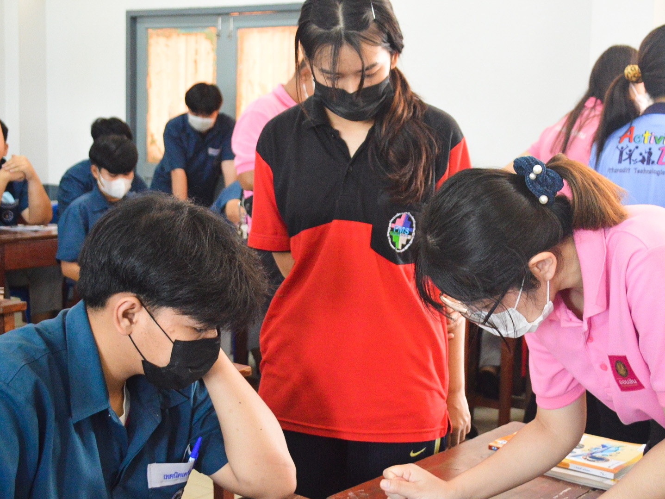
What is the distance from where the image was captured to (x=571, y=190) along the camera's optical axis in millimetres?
1090

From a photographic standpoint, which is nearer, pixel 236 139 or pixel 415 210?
pixel 415 210

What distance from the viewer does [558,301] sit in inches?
47.0

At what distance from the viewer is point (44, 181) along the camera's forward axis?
6.67 m

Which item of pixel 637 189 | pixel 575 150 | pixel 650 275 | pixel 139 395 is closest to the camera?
pixel 650 275

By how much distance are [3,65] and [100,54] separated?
0.93 metres

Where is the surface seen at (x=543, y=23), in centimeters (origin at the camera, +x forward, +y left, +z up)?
(416, -112, 120)

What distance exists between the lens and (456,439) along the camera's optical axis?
1782 mm

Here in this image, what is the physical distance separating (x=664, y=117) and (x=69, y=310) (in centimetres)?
159

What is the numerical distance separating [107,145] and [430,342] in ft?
9.39

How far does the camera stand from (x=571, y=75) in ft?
13.5

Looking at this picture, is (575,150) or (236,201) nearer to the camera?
(575,150)

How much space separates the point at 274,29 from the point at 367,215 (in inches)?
158

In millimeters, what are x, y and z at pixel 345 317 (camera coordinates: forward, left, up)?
(1563, -26, -135)

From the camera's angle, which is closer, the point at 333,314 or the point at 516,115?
the point at 333,314

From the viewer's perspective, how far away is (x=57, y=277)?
4.75 m

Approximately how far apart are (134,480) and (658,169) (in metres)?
1.53

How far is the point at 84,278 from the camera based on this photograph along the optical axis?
1171mm

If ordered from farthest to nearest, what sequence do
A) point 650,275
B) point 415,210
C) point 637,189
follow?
1. point 637,189
2. point 415,210
3. point 650,275

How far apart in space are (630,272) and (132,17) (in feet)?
18.3

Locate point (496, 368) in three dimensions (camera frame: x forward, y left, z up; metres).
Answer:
(3.77, -0.79, -0.57)

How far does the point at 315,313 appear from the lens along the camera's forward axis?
1.58 m

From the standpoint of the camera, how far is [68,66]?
6448 mm
